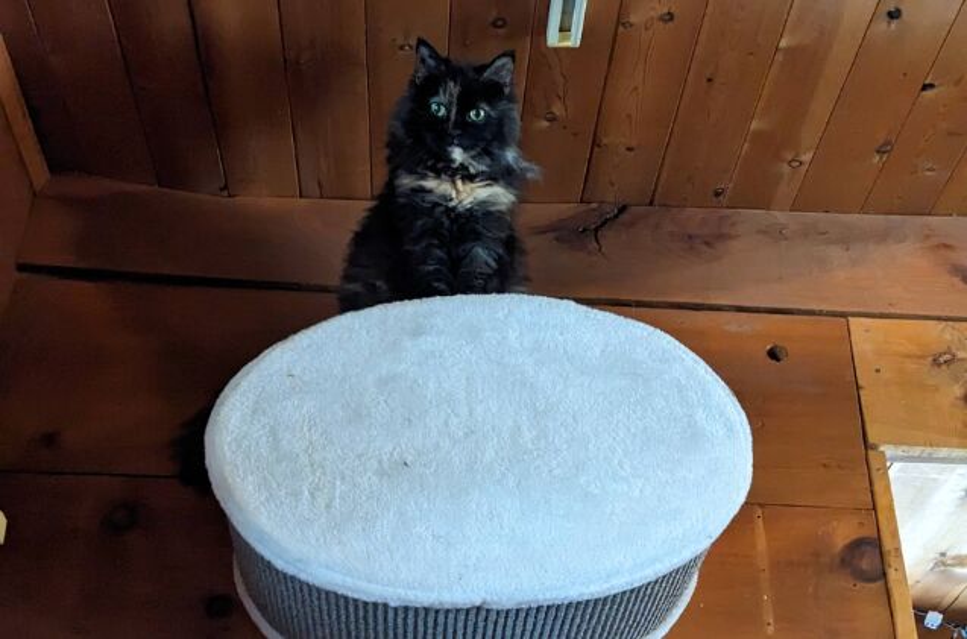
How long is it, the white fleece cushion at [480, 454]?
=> 0.6 m.
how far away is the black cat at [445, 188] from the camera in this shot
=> 1.8 m.
